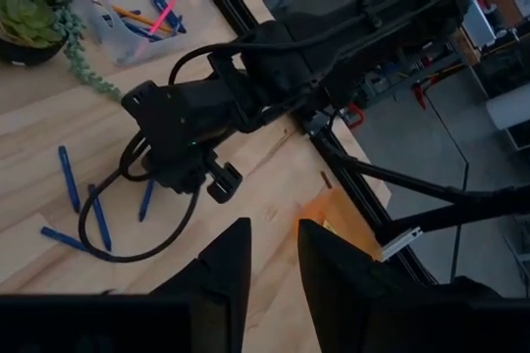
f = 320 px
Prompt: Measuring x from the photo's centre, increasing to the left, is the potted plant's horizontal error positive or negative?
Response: positive

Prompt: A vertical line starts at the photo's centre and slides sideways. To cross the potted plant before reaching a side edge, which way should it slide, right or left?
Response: left

